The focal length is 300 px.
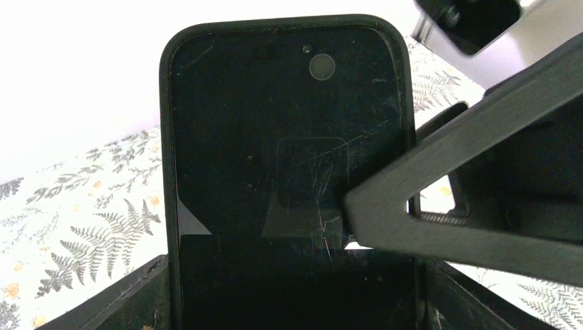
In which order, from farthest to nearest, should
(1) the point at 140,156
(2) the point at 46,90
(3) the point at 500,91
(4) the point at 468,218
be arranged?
(1) the point at 140,156
(2) the point at 46,90
(4) the point at 468,218
(3) the point at 500,91

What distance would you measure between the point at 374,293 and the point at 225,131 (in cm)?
6.4

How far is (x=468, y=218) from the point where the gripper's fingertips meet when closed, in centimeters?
8.3

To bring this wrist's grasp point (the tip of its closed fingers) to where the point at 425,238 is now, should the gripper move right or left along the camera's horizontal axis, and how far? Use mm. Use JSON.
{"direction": "right", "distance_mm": 31}

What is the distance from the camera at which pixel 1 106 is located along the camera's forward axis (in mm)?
361

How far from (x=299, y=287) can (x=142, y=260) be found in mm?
356

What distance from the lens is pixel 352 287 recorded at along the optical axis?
0.086m

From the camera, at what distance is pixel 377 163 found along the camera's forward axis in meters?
0.089

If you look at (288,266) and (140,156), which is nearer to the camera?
(288,266)

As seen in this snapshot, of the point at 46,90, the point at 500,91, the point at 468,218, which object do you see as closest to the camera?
the point at 500,91

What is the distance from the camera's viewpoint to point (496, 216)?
0.413 feet

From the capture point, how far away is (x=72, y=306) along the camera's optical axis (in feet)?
1.121

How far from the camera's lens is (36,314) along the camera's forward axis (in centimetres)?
33.6

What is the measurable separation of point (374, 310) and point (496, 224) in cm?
7.7

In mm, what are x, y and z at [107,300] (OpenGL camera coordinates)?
(-40, -29, -64)

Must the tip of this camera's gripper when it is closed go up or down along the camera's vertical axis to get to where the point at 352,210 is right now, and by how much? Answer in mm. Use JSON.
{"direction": "up", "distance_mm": 22}

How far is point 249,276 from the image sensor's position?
0.087 meters

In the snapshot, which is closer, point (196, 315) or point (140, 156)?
point (196, 315)

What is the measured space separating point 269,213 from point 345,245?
0.024 meters

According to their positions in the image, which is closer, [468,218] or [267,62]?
[267,62]

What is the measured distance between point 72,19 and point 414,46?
621mm

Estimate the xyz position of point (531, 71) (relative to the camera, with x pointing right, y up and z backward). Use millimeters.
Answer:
(55, 21, -68)

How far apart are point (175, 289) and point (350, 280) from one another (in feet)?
0.169

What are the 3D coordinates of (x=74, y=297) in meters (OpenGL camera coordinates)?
(-0.258, -0.157, -0.347)

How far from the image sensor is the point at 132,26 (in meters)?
0.375

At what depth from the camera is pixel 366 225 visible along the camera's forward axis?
77mm

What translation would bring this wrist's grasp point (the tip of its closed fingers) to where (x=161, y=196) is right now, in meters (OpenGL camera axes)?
(-0.191, -0.013, -0.332)
